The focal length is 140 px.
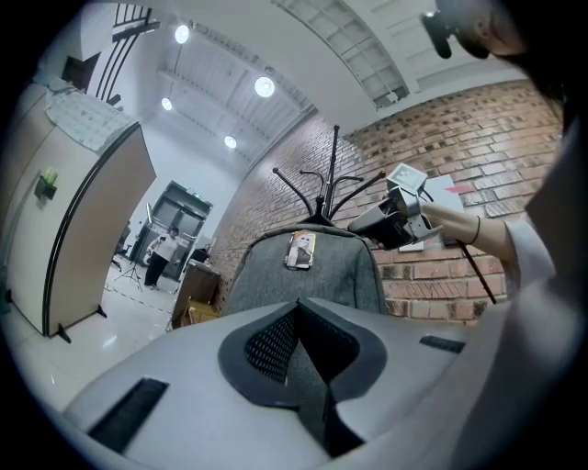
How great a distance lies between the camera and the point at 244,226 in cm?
192.1

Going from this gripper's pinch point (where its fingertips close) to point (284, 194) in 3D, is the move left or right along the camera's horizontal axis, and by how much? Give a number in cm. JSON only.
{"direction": "left", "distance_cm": 12.4}

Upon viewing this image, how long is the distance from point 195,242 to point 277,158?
10.962 feet

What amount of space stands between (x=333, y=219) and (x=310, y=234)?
0.568 metres

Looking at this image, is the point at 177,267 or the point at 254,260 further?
the point at 177,267

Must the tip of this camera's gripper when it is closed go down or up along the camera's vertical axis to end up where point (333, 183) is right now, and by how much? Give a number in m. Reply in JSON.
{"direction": "up", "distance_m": 0.236}

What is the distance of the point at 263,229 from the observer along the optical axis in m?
1.403

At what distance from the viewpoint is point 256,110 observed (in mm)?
3036

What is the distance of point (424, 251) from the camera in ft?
1.252

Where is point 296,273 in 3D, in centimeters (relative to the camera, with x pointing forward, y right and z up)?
(20.2, 0.1, -5.9)

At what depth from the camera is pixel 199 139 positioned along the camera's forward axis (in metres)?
3.433

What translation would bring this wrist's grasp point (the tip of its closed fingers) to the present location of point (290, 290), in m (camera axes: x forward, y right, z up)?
(0.078, -0.015, -0.027)

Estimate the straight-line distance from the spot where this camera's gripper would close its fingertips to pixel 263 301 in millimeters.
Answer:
104

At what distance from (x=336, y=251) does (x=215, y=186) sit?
4655 mm

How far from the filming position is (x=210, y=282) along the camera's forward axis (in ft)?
4.928

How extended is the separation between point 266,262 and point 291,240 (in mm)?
58

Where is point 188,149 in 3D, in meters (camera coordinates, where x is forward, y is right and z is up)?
(3.250, -3.278, 2.609)

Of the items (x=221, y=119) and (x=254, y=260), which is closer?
(x=254, y=260)

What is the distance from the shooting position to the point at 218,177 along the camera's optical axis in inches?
152.39

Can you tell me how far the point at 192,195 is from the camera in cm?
355.2

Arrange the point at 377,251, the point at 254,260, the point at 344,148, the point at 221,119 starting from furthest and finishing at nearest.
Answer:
the point at 221,119 → the point at 344,148 → the point at 377,251 → the point at 254,260

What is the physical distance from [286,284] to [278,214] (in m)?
1.141

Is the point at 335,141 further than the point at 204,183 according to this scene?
No

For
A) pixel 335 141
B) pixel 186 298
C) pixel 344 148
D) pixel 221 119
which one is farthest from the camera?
pixel 221 119

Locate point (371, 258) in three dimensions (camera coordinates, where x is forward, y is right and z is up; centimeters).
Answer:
(22.3, 13.3, -4.3)

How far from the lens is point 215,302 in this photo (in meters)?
1.490

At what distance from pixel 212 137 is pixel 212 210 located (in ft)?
8.404
